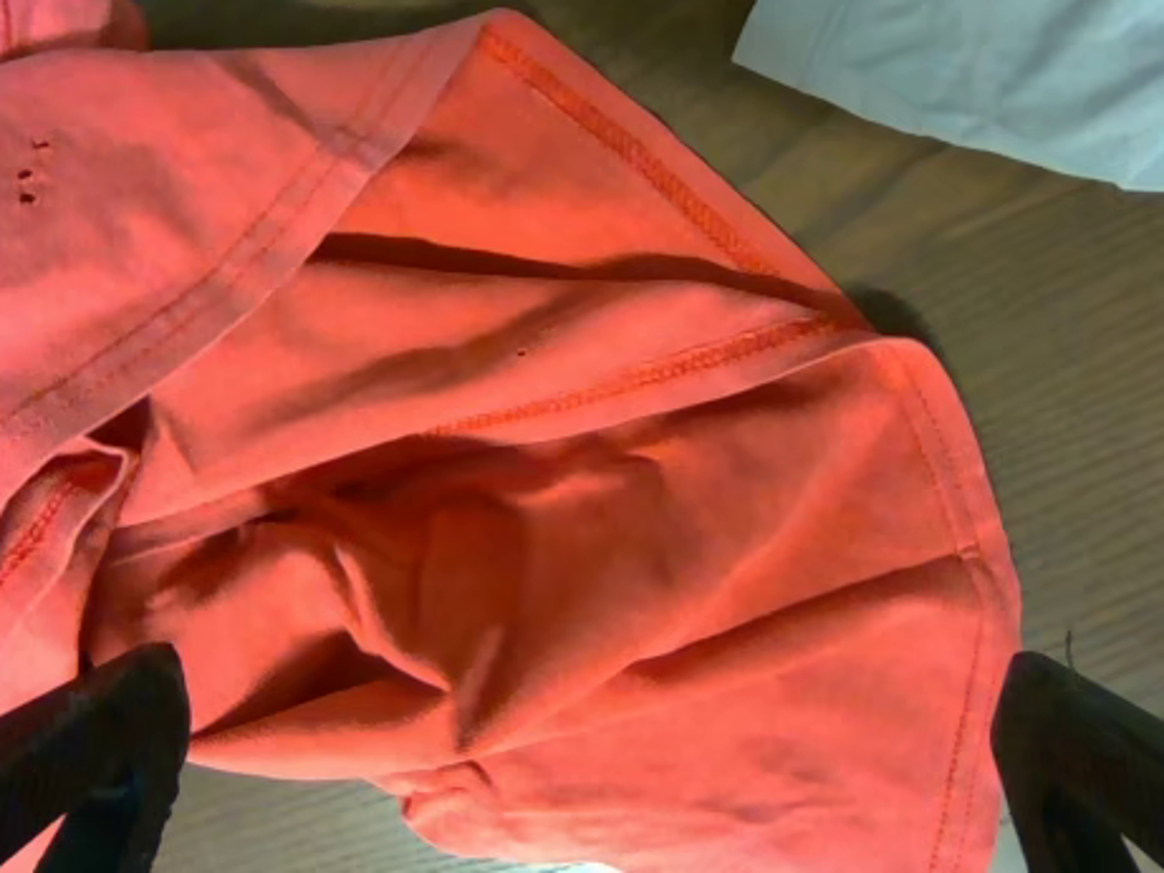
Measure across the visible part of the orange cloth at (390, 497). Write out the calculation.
Actual span ≈ 18.3 cm
Endpoints: (369, 778), (425, 34)
Span in the image = √((425 − 369)² + (778 − 34)²) = 746 px
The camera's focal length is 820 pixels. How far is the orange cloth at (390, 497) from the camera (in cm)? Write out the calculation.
Depth = focal length × actual span / span in the image = 820 × 18.3 / 746 = 20.1 cm
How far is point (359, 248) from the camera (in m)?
0.221
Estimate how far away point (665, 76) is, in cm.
21.9
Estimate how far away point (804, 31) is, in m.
0.208
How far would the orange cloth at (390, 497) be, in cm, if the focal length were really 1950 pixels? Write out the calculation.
Depth = focal length × actual span / span in the image = 1950 × 18.3 / 746 = 47.8 cm
